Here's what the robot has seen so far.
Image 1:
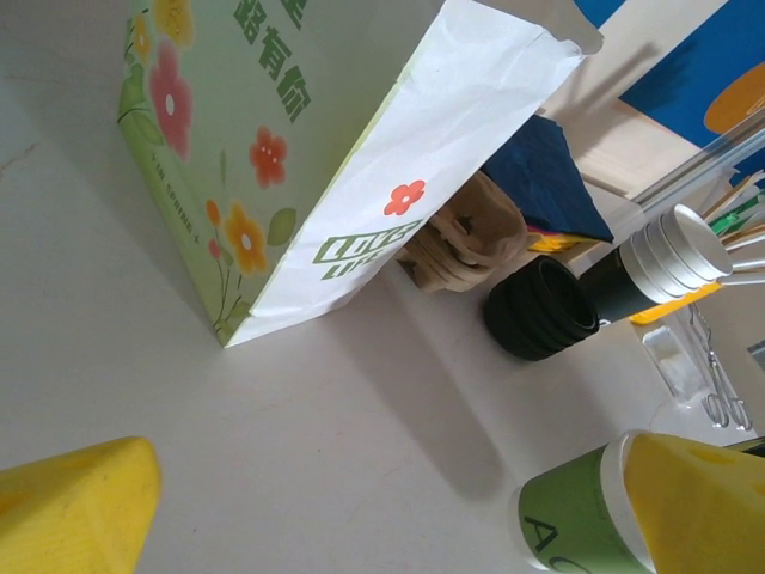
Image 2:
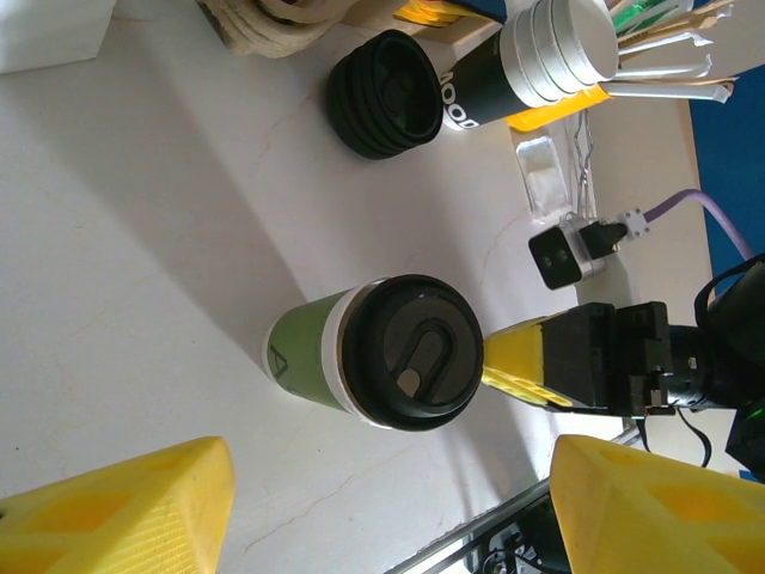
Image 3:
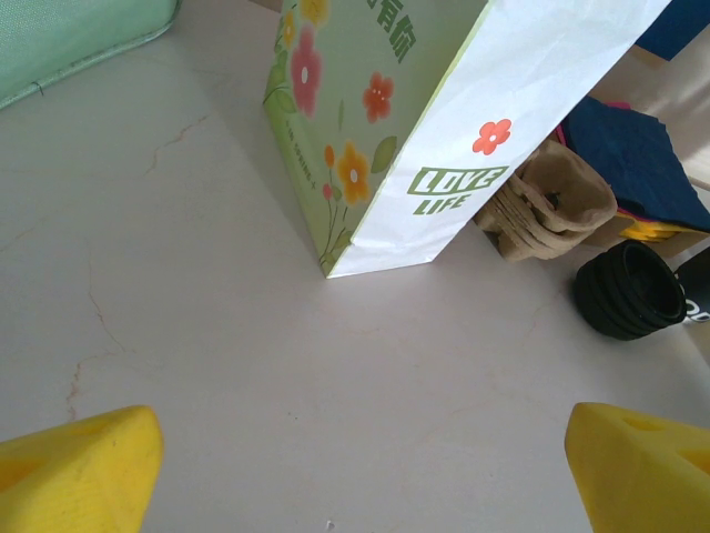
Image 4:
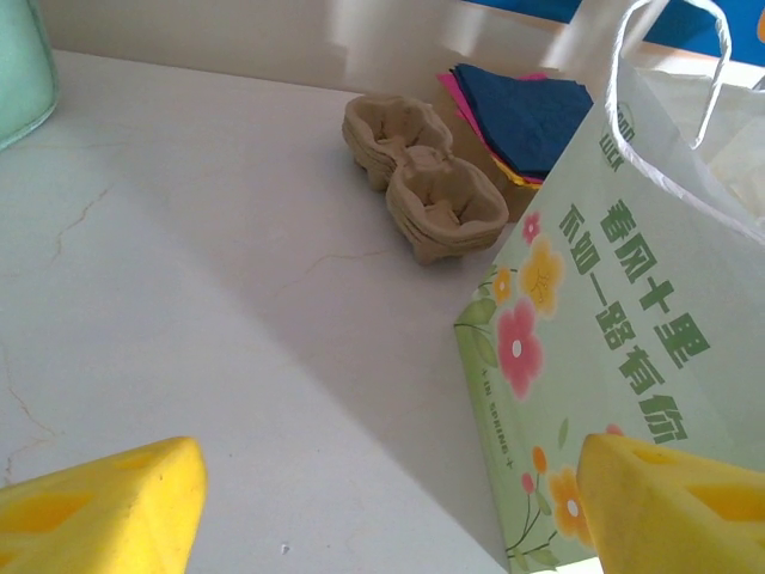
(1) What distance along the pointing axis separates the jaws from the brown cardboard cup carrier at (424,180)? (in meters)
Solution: 0.400 m
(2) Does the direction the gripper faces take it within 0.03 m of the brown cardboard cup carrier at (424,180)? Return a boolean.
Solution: false
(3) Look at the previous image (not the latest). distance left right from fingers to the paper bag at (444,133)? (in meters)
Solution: right 0.046 m
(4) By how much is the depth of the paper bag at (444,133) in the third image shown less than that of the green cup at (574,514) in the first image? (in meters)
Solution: 0.052 m
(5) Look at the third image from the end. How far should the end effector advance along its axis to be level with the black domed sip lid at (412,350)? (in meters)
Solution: 0.138 m
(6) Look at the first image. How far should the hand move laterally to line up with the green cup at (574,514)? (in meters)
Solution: right 0.118 m
